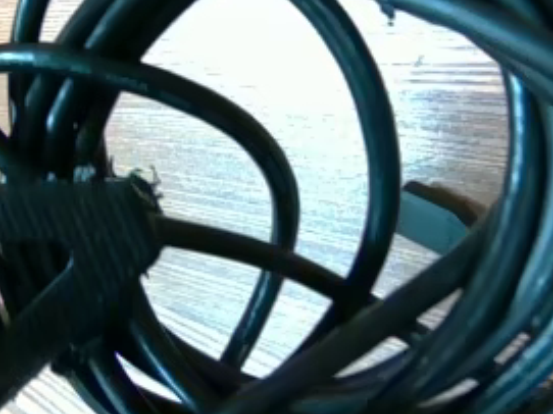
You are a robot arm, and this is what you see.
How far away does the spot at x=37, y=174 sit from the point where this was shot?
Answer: The depth is 4.6 in.
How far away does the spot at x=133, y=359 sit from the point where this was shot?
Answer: The depth is 4.9 in.
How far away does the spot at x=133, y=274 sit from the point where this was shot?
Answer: The depth is 4.5 in.
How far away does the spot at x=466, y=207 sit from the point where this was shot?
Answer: The depth is 9.9 in.
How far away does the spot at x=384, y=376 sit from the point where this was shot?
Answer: The depth is 4.7 in.
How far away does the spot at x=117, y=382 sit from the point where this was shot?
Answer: The depth is 4.9 in.
